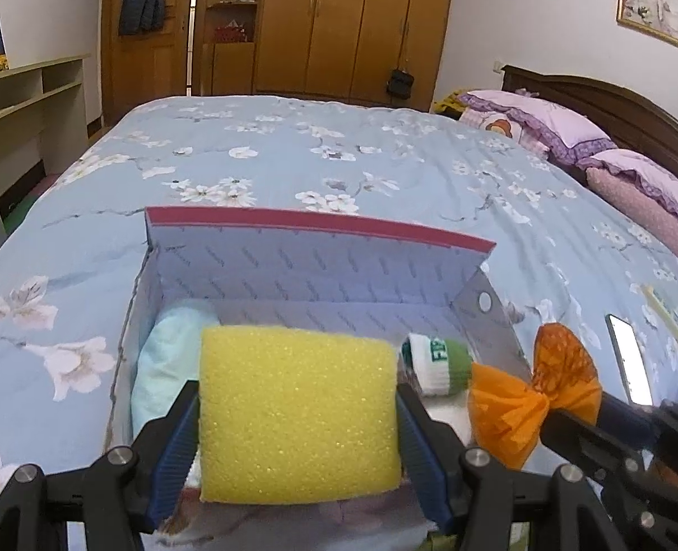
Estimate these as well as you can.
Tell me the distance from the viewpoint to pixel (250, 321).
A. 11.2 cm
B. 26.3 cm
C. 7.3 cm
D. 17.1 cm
B.
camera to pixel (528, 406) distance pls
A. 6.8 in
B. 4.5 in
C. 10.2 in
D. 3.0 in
B.
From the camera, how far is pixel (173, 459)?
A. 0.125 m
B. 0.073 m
B.
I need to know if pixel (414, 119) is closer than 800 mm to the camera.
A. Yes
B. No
B.
